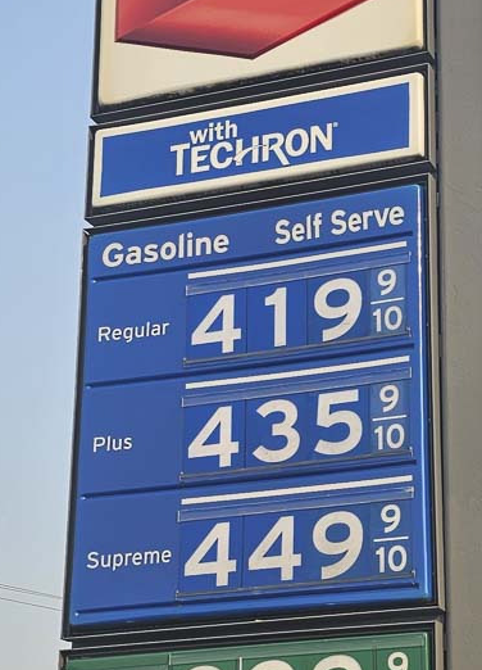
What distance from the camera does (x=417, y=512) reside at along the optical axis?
11.2 m

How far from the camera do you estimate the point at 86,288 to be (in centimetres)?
1307

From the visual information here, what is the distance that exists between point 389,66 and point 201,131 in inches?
66.1

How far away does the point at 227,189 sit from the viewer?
42.4ft

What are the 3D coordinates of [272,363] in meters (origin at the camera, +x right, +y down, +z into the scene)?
(0.24, 0.22, 12.07)

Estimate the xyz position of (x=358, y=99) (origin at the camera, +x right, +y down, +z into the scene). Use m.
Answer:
(0.93, -1.87, 12.66)

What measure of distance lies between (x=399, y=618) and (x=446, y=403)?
5.08ft

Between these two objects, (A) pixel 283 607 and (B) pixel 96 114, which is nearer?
(A) pixel 283 607

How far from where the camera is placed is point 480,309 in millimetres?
11621

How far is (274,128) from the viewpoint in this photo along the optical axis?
12906mm

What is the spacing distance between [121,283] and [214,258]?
82 centimetres

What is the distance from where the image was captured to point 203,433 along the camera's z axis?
1213 centimetres

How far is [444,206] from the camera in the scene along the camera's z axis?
12.0 m

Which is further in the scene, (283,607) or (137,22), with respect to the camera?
(137,22)

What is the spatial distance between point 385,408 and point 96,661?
112 inches

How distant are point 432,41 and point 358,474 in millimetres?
3608

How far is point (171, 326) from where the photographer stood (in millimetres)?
12572

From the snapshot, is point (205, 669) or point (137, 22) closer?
point (205, 669)

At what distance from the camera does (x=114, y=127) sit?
13.6 meters

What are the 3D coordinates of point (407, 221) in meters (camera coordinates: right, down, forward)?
(1.25, -0.85, 11.96)

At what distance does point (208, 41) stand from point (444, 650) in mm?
5580
